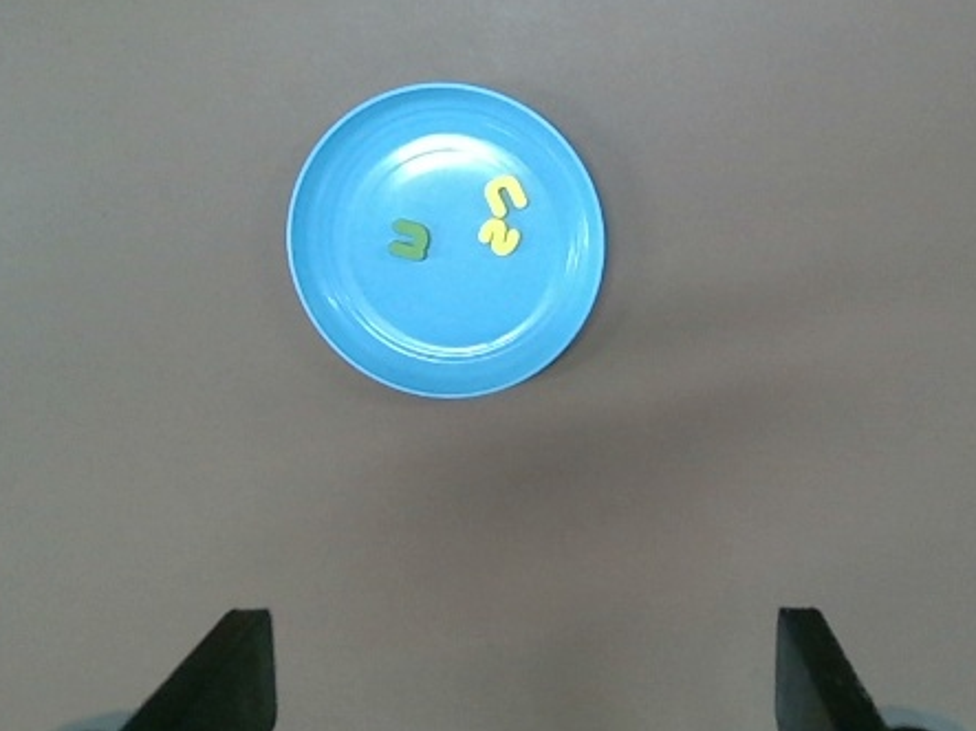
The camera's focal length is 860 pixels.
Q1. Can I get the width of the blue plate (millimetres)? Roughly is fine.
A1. around 199 millimetres

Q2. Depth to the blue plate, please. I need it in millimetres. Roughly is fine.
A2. around 547 millimetres

